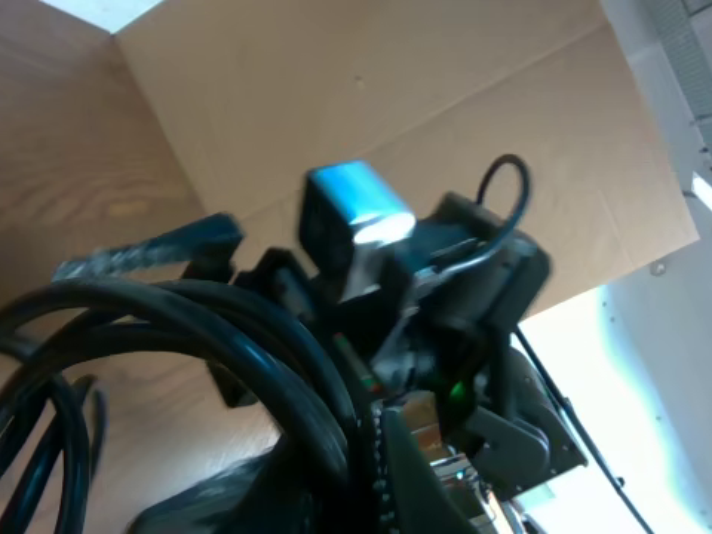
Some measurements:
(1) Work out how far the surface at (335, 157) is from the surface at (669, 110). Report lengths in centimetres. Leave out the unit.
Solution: 311.4
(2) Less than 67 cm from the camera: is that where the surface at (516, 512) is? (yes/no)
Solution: Yes.
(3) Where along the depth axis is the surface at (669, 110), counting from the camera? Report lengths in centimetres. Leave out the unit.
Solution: 308.2
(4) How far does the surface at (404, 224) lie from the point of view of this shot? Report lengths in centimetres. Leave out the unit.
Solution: 17.7
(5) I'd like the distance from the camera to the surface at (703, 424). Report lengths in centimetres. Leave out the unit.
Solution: 333.9
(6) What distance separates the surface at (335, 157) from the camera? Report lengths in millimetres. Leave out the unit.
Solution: 877
